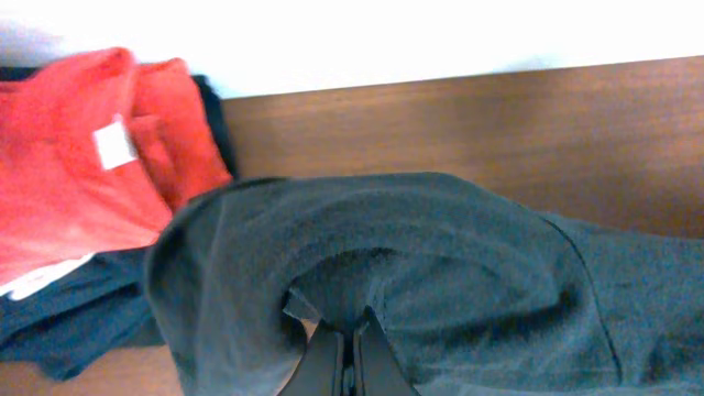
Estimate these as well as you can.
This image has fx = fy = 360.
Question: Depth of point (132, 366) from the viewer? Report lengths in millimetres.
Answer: 356 millimetres

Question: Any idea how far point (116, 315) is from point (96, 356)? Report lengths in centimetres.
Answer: 5.1 centimetres

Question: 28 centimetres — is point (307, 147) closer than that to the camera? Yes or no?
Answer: no

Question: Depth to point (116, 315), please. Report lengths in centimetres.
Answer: 30.9 centimetres

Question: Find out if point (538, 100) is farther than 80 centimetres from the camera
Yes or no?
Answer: no

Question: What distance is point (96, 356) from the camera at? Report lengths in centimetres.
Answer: 32.1 centimetres

